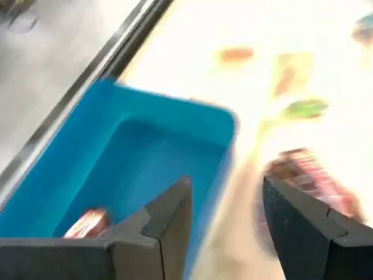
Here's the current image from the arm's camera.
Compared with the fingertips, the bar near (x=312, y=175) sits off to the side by 9.3 centimetres right.
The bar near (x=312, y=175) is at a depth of 24.4 centimetres.
